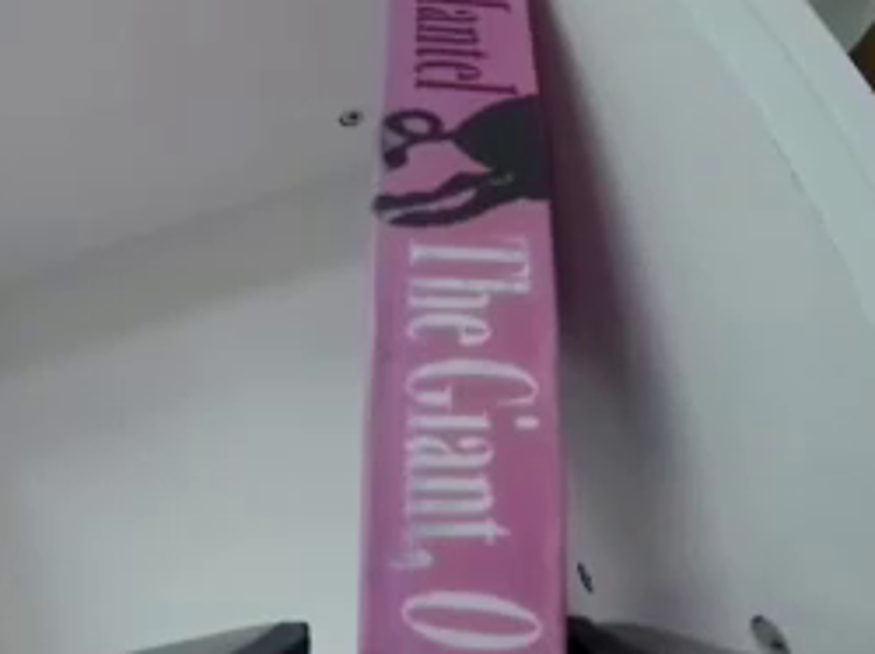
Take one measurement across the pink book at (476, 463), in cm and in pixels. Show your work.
True size ≈ 3.0 cm
Edges: (365, 463), (561, 463)
Size in the image = 561 - 365 = 196 px
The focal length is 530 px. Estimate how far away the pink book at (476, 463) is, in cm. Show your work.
Depth = focal length * true size / size in the image = 530 * 3.0 / 196 = 8.1 cm
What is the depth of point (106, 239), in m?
0.301
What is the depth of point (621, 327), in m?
0.135
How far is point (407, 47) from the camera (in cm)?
9.8
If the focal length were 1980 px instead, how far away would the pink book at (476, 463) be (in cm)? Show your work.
Depth = focal length * true size / size in the image = 1980 * 3.0 / 196 = 30.3 cm
